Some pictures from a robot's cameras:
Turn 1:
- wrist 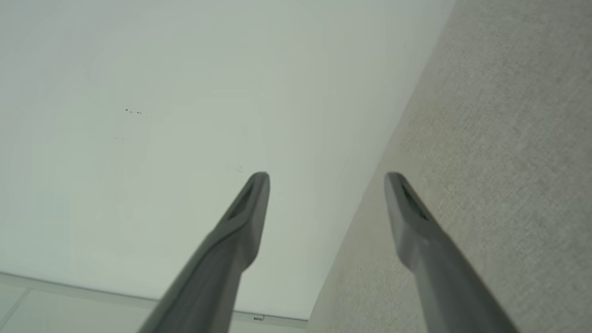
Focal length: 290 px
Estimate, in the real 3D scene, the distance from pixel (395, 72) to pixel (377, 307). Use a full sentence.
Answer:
Going straight from pixel (395, 72) to pixel (377, 307) covers 446 mm.
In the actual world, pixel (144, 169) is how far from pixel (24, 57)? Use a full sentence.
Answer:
From pixel (144, 169) to pixel (24, 57) it is 336 mm.
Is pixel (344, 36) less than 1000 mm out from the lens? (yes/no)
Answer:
Yes
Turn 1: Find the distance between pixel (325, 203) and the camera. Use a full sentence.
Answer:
The z-distance from the camera to pixel (325, 203) is 786 mm.
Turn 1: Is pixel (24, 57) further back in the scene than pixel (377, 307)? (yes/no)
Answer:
Yes
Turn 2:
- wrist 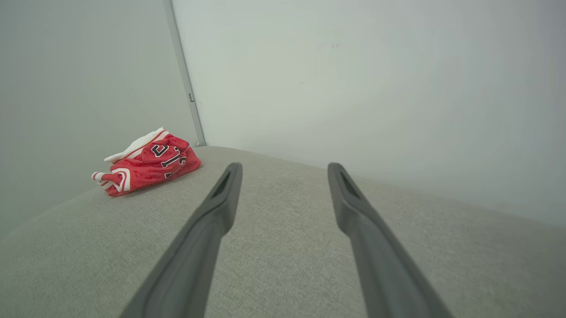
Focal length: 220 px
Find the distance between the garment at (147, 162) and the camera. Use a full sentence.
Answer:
The camera sees the garment at (147, 162) at a depth of 423 mm.
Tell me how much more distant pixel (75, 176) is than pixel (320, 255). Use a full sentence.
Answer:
The depth gap between pixel (320, 255) and the farther pixel (75, 176) is 420 mm.
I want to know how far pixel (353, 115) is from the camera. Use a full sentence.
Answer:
The estimated depth of pixel (353, 115) from the camera is 576 mm.
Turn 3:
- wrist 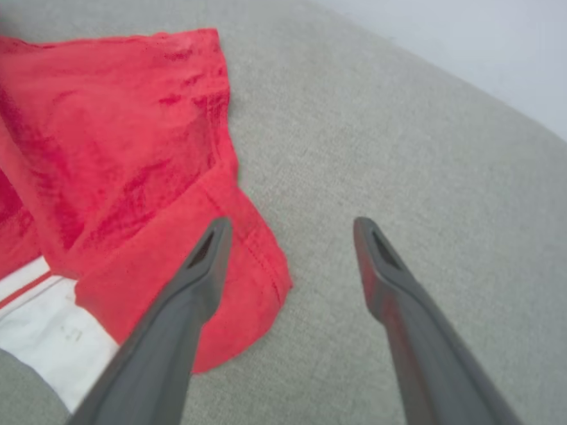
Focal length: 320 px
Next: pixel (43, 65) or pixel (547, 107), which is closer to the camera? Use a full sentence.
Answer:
Depth-wise, of pixel (43, 65) and pixel (547, 107), the nearer is pixel (43, 65).
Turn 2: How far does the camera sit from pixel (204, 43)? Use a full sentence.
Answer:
Pixel (204, 43) sits 797 mm from the camera.
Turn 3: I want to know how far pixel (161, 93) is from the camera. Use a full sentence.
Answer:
The distance between the lens and pixel (161, 93) is 250 mm.
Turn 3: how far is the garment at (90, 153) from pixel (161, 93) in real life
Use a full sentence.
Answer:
Pixel (161, 93) and the garment at (90, 153) are 73 mm apart.
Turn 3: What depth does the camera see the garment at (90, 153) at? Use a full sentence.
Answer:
The distance from the camera to the garment at (90, 153) is 219 mm.
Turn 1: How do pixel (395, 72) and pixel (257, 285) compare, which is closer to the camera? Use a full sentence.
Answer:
Checking pixel (395, 72) against pixel (257, 285), the one with less depth is pixel (395, 72).
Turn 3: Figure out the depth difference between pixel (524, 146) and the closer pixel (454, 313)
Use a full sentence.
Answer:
Compared with pixel (454, 313), pixel (524, 146) is farther from the lens by 115 mm.
